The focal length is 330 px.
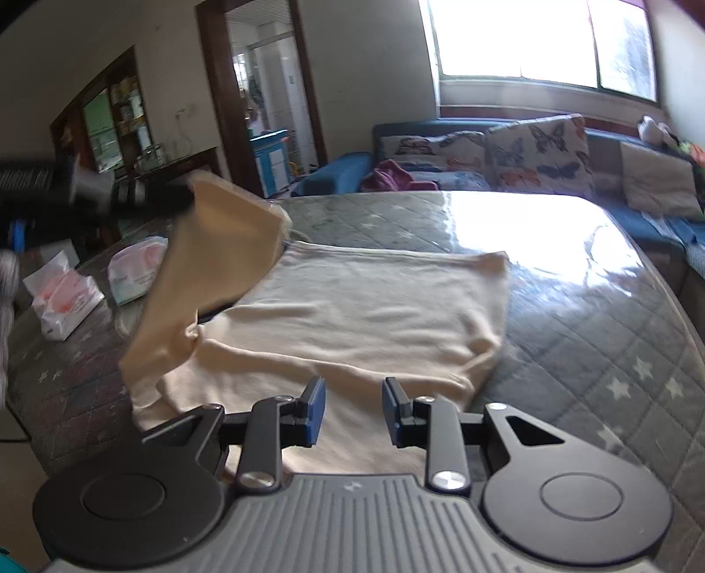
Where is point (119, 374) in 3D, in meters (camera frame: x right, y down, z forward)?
(-0.258, 0.076, 0.288)

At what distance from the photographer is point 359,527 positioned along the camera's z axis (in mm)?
45

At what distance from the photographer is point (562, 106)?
5.884 feet

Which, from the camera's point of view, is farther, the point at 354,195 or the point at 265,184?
the point at 265,184

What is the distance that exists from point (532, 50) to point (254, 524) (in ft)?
9.868

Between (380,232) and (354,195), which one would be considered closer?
(380,232)

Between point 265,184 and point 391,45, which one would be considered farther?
point 265,184

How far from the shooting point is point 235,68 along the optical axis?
1997mm

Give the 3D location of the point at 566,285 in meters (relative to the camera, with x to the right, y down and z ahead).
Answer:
(0.229, -0.021, 0.299)

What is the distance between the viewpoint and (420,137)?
5.428ft

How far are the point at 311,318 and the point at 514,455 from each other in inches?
10.43

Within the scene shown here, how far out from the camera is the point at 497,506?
4.7 centimetres

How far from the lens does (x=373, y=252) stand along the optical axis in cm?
40.6

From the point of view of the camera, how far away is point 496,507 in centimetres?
4.6

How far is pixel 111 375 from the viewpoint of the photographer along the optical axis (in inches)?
11.35

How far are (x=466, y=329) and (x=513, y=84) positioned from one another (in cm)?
258.0

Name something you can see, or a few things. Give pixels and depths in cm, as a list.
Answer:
- tabletop (594, 308): 26.1 cm

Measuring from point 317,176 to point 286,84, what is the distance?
3206 mm
